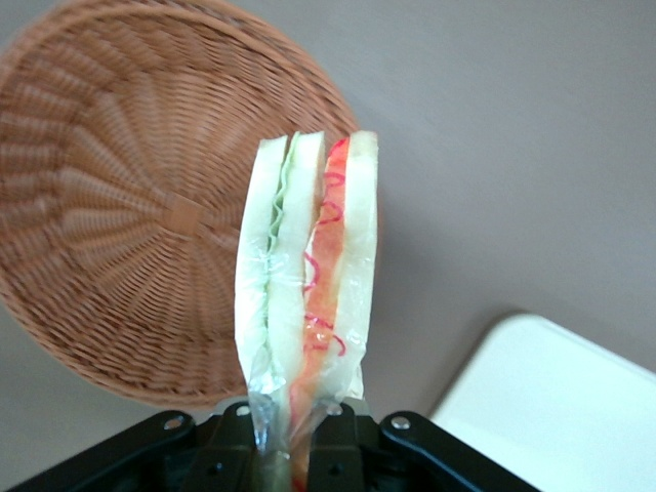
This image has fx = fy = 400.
What distance separates pixel (x=258, y=98) from the camera? Use centimetres. Digits only.

29.1

How distant is pixel (x=147, y=238) from pixel (x=623, y=301)? Use centimetres. Digits only.

39.1

Tell me if pixel (x=147, y=238) is nearer to the camera than 20 cm. True or false?

False

Depth-wise, which is further back, pixel (x=186, y=43) or pixel (x=15, y=379)?

pixel (x=15, y=379)

what depth is pixel (x=623, y=301) at
Use centimetres. Digits only.

32.2

At what distance from the camera does pixel (x=426, y=108) appear? Use centimetres. Digits only.

29.3

What depth does the camera see pixel (x=237, y=154) at? Use centimetres. Digits only.

30.1

How far does pixel (x=258, y=98) sit from pixel (x=237, y=154)? Use centimetres. Digits only.

4.4

